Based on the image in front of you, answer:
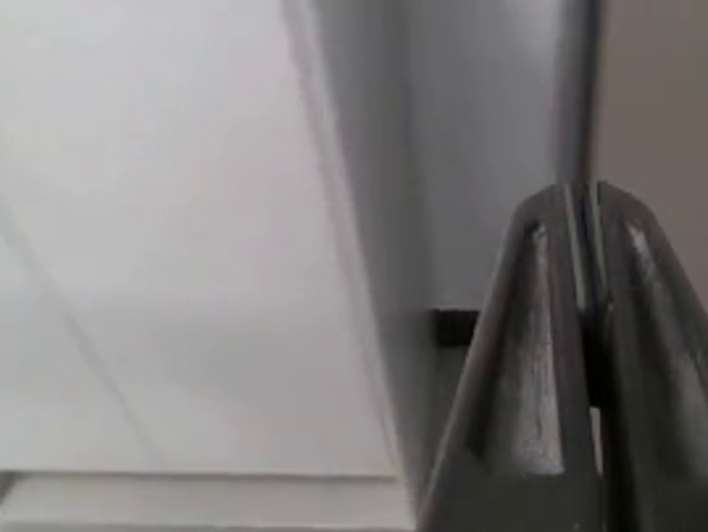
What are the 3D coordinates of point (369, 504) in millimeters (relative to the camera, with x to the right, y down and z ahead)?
(24, 308, 1143)

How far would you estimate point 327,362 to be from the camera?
3.205ft

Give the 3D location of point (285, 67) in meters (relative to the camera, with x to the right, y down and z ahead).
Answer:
(-0.047, -0.146, 0.652)

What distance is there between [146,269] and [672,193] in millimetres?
509

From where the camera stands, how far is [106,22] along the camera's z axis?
2.121 feet

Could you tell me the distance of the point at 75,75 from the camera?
0.692m

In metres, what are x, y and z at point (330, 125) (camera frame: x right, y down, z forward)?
(-0.016, -0.112, 0.699)

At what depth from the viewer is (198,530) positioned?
45.51 inches

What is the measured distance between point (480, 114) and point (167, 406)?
1.725 feet

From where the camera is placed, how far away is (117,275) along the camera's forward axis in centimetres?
91.2

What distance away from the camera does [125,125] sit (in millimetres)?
731

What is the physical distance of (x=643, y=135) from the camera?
2.202 feet

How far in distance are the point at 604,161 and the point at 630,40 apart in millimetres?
116

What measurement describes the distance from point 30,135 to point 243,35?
0.224 meters

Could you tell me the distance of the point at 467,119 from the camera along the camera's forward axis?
3.621ft

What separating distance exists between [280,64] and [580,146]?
0.791 ft

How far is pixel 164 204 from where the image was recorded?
805mm

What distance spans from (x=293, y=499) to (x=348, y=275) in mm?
433
